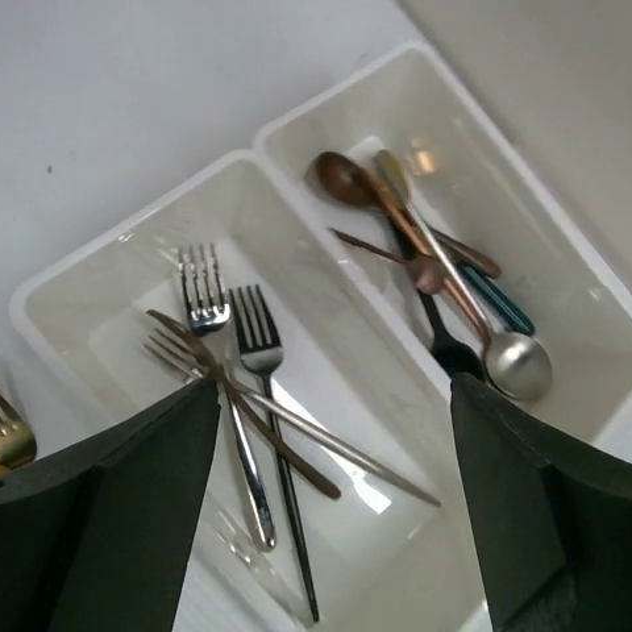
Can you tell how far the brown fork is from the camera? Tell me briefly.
The camera is separated from the brown fork by 289 millimetres.
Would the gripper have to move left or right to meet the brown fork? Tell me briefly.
The side of the gripper that the brown fork is on is the left.
